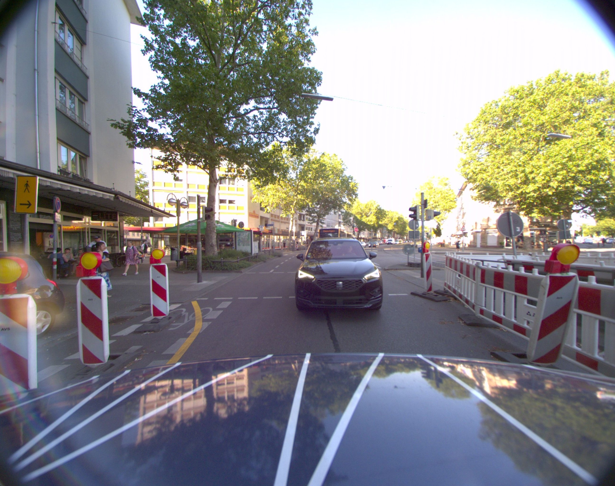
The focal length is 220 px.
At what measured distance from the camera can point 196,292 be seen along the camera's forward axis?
7.40 m

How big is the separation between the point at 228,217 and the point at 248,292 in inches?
1078

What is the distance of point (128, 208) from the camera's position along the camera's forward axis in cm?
1265

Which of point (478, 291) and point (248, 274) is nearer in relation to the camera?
point (478, 291)

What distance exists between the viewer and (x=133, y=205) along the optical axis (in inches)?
432

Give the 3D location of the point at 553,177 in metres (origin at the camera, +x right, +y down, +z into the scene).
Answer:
(25.75, -7.11, 22.71)

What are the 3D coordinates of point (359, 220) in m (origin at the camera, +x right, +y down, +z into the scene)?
(17.06, -8.31, 72.27)

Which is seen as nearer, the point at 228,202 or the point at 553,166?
the point at 553,166

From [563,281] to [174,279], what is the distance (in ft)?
38.9

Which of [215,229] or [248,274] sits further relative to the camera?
[215,229]

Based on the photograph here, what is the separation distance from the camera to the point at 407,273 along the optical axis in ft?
33.6

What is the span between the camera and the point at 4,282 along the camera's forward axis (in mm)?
3374

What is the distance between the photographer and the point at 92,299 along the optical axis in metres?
2.47

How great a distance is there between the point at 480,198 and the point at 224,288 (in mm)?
34394

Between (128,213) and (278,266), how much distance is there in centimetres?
1081

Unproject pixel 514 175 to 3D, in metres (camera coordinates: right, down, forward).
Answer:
(22.99, -7.86, 24.17)

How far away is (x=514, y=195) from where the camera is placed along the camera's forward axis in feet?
92.4

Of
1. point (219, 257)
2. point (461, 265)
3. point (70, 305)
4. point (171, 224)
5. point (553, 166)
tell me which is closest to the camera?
point (70, 305)

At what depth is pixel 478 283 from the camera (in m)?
3.74

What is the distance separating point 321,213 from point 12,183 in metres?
42.9

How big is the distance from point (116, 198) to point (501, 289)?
1309 cm

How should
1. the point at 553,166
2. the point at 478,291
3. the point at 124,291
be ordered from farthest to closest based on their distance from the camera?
the point at 553,166
the point at 124,291
the point at 478,291

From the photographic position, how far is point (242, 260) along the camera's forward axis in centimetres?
1297
